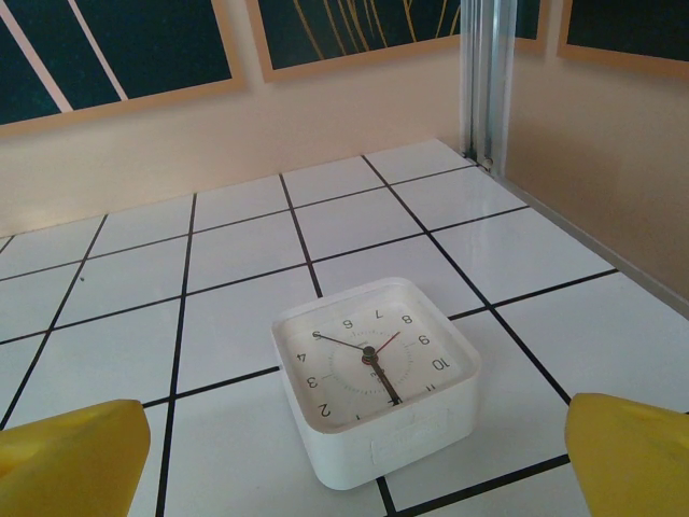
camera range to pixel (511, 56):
0.450 metres
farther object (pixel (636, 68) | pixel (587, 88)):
Pixel (587, 88)
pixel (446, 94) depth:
0.500 metres
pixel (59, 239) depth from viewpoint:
0.439 metres
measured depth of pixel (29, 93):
0.404 metres
